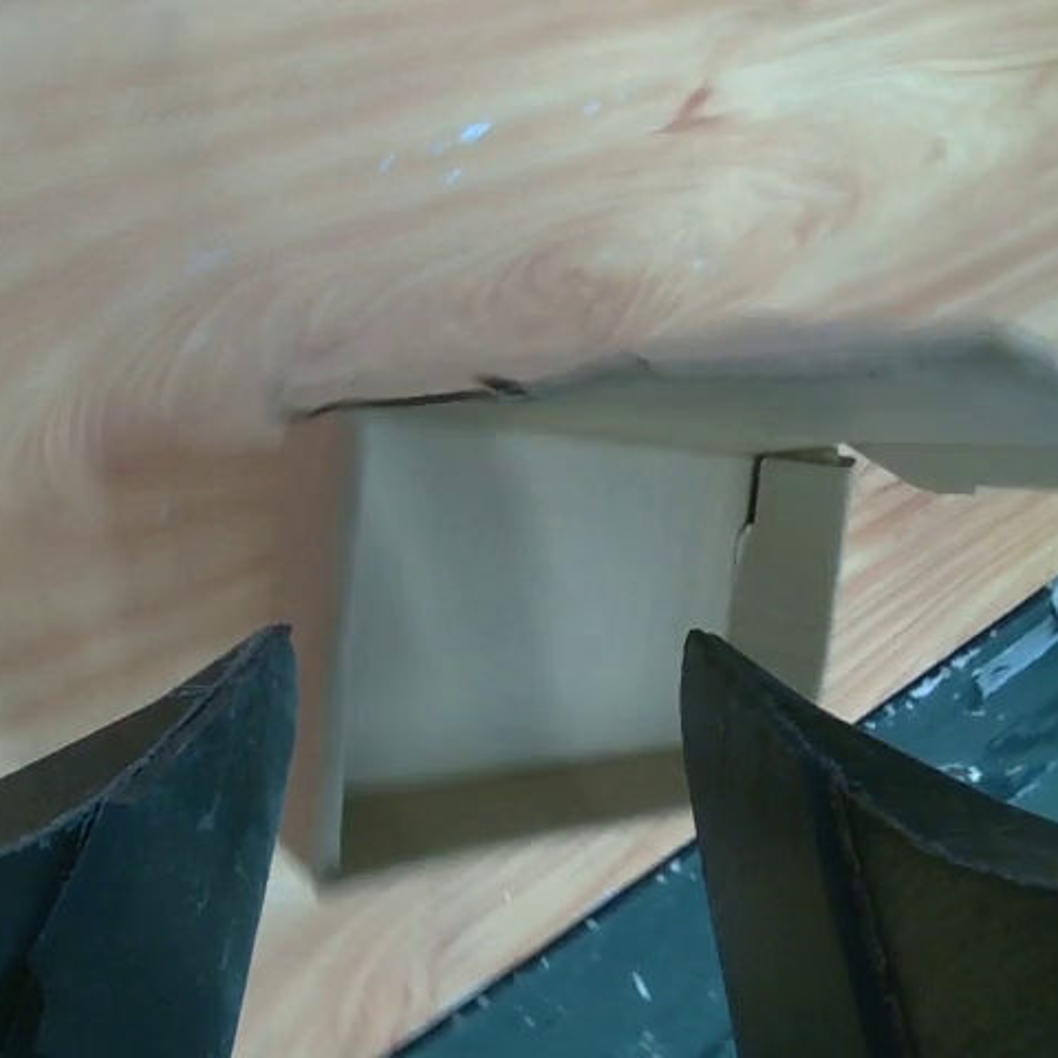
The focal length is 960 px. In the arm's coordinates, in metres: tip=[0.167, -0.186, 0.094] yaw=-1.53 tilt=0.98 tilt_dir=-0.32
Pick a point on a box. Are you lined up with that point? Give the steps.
Box: at (591, 505)
Spot straight below the gripper: (335, 613)
Gap right in the picture ≈ 0.068 m
Gap up in the picture ≈ 0.026 m
Picture right, in the arm's axes = (cos(yaw), sin(yaw)) = (cos(-1.53), sin(-1.53)) = (0.041, -0.999)
Picture up, in the arm's axes = (-sin(yaw), cos(yaw)) = (0.999, 0.041)
Move = gap right × picture right + gap up × picture up = 0.068 × (0.041, -0.999) + 0.026 × (0.999, 0.041) = (0.029, -0.067) m
Goal = tip + move = (0.167, -0.186) + (0.029, -0.067) = (0.196, -0.253) m
Distance to move = √(0.029² + (-0.067)²) = 0.073 m
Lined up (within 0.02 m)? 0.073 ≥ 0.02, so no
